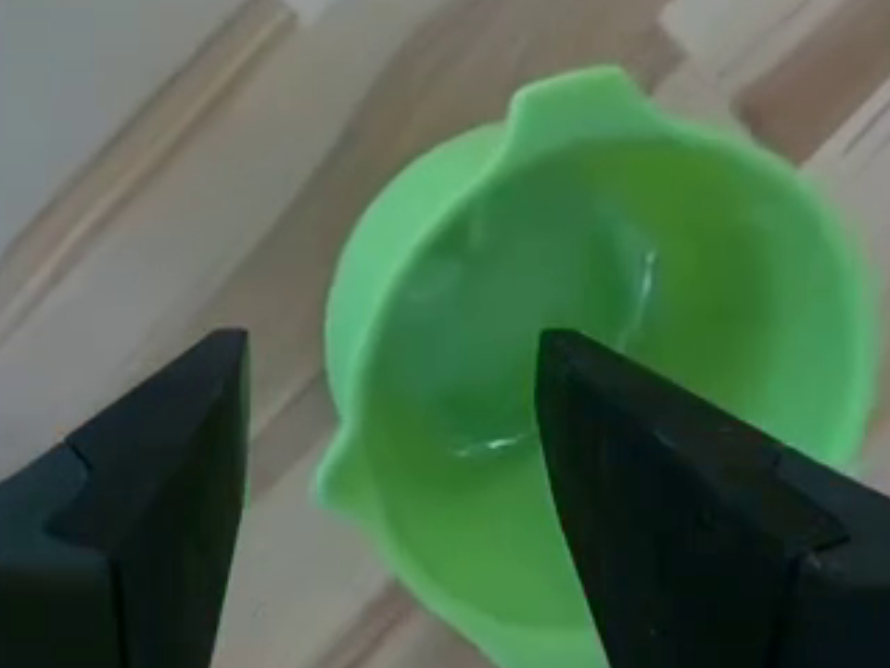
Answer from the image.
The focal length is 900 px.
How much further along its pointing direction must the tool tip go to reach the level of the green cup?
A: 2.7 centimeters
B: 5.8 centimeters
C: 12.2 centimeters
D: 25.9 centimeters
B: 5.8 centimeters
gripper axis vs the green cup: inside 2 centimeters?
A: Yes
B: No
B: No
